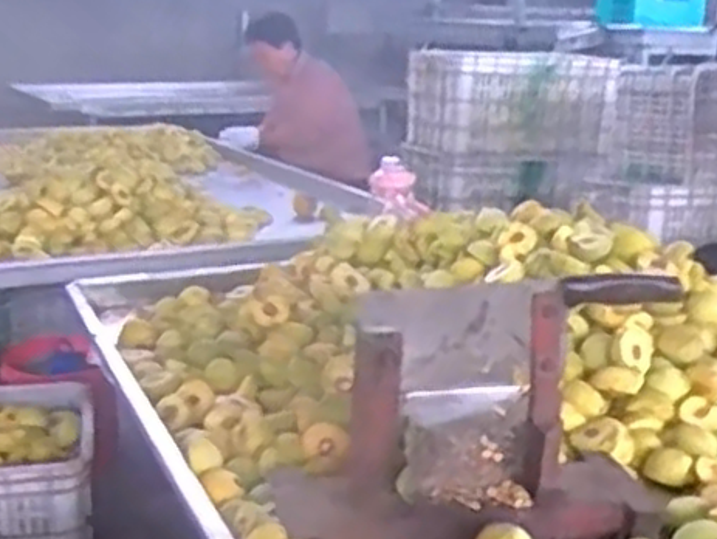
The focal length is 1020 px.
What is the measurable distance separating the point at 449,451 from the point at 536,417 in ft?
0.335

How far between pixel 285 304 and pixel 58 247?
72.1cm

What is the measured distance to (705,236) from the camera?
2.273m

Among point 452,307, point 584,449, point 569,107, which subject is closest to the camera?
point 452,307

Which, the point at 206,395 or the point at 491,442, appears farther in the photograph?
the point at 206,395

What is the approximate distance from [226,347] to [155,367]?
110 millimetres

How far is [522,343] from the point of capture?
107.4cm

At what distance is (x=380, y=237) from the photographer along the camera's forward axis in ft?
5.844

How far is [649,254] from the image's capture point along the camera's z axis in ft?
5.025

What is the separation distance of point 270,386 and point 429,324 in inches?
17.12

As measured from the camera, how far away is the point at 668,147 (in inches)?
91.41

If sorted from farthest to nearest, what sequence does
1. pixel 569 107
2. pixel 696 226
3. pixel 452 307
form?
pixel 569 107 > pixel 696 226 > pixel 452 307

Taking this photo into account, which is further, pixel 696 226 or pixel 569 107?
pixel 569 107

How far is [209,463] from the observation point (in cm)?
114.9

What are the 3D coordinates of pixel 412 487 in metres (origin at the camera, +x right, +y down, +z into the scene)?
(0.057, 0.231, 1.070)

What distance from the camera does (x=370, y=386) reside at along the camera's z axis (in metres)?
1.035

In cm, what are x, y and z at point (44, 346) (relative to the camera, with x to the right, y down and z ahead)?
(-60.9, 14.9, 196.5)

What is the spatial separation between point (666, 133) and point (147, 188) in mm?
1179

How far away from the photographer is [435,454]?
3.505ft

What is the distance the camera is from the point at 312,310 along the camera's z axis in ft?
5.267

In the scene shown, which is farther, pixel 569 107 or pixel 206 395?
pixel 569 107

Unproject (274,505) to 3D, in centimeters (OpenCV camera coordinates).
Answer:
(-8.9, 25.2, 107.5)

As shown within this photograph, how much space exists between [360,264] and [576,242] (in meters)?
0.391
